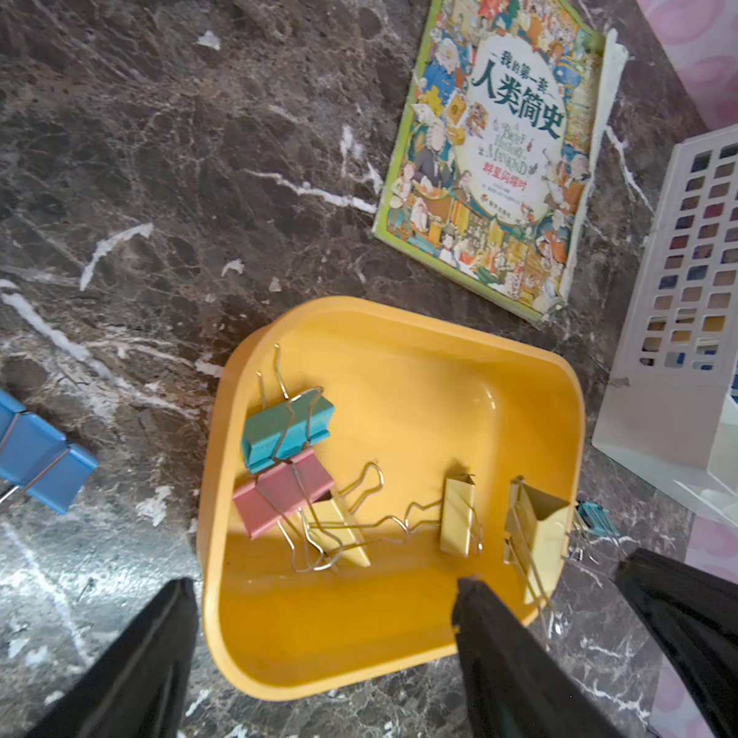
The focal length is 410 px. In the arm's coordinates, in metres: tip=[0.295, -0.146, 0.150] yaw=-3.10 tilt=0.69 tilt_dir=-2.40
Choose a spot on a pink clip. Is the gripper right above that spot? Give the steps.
Pink clip: pixel (279, 489)
Going straight down, the gripper lands at: (225, 505)
Error right in the picture ≈ 0.045 m
Error up in the picture ≈ -0.015 m (as if seen from straight overhead; perspective puts the point's pixel above the landing spot)
Picture right, in the arm's axes = (cos(yaw), sin(yaw)) = (cos(-3.10), sin(-3.10)) = (-0.999, -0.042)
Picture up, in the arm's axes = (-sin(yaw), cos(yaw)) = (0.042, -0.999)
Move = error right × picture right + error up × picture up = 0.045 × (-0.999, -0.042) + (-0.015) × (0.042, -0.999) = (-0.046, 0.013) m
Target = tip + move = (0.295, -0.146) + (-0.046, 0.013) = (0.249, -0.133) m
Distance to move = √((-0.046)² + 0.013²) = 0.048 m
Lined up (within 0.02 m)? 0.048 ≥ 0.02, so no
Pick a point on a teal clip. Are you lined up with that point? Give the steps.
Teal clip: pixel (285, 425)
Going straight down, the gripper lands at: (225, 505)
Error right in the picture ≈ 0.046 m
Error up in the picture ≈ 0.018 m
Picture right, in the arm's axes = (cos(yaw), sin(yaw)) = (cos(-3.10), sin(-3.10)) = (-0.999, -0.042)
Picture up, in the arm's axes = (-sin(yaw), cos(yaw)) = (0.042, -0.999)
Move = error right × picture right + error up × picture up = 0.046 × (-0.999, -0.042) + 0.018 × (0.042, -0.999) = (-0.045, -0.020) m
Target = tip + move = (0.295, -0.146) + (-0.045, -0.020) = (0.250, -0.166) m
Distance to move = √((-0.045)² + (-0.020)²) = 0.049 m
Lined up (within 0.02 m)? 0.049 ≥ 0.02, so no
